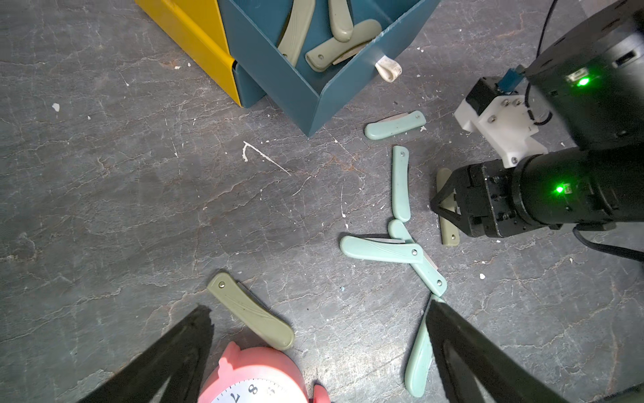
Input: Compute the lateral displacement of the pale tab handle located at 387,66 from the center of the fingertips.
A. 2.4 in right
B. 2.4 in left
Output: A
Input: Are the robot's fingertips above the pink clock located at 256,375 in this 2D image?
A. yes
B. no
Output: A
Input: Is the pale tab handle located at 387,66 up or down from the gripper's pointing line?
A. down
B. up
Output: B
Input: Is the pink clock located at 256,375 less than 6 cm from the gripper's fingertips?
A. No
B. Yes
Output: A
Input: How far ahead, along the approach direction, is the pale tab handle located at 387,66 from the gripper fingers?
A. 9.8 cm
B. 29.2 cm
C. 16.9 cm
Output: C
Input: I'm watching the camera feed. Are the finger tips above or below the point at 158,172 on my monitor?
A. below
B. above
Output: A
